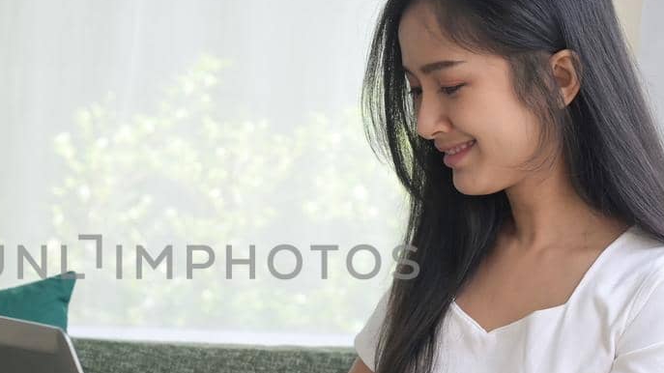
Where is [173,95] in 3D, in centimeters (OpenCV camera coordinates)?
(-31, -18, 261)

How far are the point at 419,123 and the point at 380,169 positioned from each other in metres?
1.10

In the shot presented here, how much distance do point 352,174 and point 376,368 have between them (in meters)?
1.01

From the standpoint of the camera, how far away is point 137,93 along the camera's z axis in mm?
2605

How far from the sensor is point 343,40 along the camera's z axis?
262 centimetres

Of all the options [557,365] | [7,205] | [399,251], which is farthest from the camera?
[7,205]

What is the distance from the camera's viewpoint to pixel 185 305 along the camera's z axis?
262 cm

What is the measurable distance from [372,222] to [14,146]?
0.71 m

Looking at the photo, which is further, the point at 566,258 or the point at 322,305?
the point at 322,305

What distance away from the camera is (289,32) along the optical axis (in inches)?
103

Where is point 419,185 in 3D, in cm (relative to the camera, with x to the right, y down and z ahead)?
(11, 0, 170)

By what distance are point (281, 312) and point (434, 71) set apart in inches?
47.4

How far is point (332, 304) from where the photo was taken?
103 inches

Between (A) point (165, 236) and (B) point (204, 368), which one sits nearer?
(B) point (204, 368)

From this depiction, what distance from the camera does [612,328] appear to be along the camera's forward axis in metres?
1.39

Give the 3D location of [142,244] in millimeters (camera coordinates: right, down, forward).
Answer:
(-369, 113, 2602)

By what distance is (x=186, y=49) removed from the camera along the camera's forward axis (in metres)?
2.61

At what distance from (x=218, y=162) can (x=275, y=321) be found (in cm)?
33

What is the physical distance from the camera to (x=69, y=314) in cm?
262

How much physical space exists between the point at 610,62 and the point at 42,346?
725 mm

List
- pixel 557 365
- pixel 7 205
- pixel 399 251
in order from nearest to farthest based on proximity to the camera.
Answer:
1. pixel 557 365
2. pixel 399 251
3. pixel 7 205

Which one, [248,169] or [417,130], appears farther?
[248,169]

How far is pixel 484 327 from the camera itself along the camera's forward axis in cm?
152
